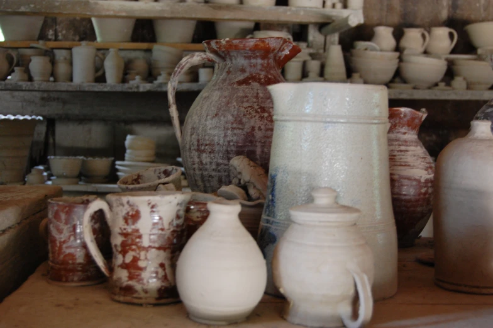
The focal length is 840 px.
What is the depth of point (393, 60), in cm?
223.1
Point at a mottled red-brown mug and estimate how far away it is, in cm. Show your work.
Position in the image: (141, 244)
Edges: (141, 303), (142, 191)
Size in the image = √((142 − 141)² + (303 − 191)²) = 112 px
Physical size ≈ 11.9 cm
Depth = focal length × physical size ÷ size in the image = 840 × 11.9 ÷ 112 = 89.2 cm
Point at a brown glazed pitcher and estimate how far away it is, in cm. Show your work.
Position in the image: (229, 107)
Edges: (195, 190), (258, 39)
Size in the image = √((258 − 195)² + (190 − 39)²) = 164 px
Physical size ≈ 24.2 cm
Depth = focal length × physical size ÷ size in the image = 840 × 24.2 ÷ 164 = 124.0 cm
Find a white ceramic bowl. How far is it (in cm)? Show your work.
Position in the image: (421, 73)
Edges: (398, 71), (444, 75)
Size in the image = √((444 − 398)² + (75 − 71)²) = 46 px
Physical size ≈ 12.2 cm
Depth = focal length × physical size ÷ size in the image = 840 × 12.2 ÷ 46 = 222.8 cm
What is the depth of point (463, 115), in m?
2.568
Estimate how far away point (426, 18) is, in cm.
251.5
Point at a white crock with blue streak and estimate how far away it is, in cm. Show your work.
Position in the image: (332, 162)
Edges: (314, 82), (374, 298)
Size in the image = √((374 − 314)² + (298 − 82)²) = 224 px
Physical size ≈ 24.3 cm
Depth = focal length × physical size ÷ size in the image = 840 × 24.3 ÷ 224 = 91.1 cm
